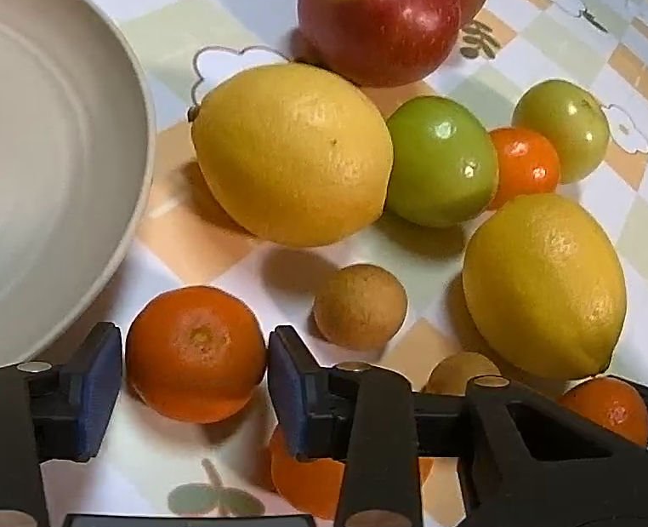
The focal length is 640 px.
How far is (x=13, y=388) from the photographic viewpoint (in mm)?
91

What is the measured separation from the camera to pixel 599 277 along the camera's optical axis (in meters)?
0.191

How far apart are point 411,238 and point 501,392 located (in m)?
0.137

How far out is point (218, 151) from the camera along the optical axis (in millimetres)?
179

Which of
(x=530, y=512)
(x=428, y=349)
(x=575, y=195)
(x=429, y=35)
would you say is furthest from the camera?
(x=575, y=195)

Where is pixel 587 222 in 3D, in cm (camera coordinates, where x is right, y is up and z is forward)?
(8.9, 1.1, 20.0)

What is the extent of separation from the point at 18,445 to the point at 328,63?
0.711 ft

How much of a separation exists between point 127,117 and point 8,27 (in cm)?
6.9

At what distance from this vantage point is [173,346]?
0.146 m

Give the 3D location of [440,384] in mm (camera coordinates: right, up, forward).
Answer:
(36, -37, 190)

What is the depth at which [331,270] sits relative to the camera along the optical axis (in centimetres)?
21.5

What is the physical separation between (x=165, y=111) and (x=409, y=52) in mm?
98

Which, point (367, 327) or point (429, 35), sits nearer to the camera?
point (367, 327)

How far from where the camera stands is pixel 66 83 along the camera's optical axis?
20.1 cm

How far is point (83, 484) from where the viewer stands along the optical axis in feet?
0.491

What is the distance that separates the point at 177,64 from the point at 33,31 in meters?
0.059

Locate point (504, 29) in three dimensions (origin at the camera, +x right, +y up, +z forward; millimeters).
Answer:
(114, 136, 357)

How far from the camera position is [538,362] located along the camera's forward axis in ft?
0.649

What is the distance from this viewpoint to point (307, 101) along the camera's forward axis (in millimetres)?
175

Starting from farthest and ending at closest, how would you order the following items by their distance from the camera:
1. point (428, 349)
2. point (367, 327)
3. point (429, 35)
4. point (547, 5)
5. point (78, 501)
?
point (547, 5)
point (429, 35)
point (428, 349)
point (367, 327)
point (78, 501)

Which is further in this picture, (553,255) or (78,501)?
(553,255)

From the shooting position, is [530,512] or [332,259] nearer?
[530,512]

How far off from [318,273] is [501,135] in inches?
3.79
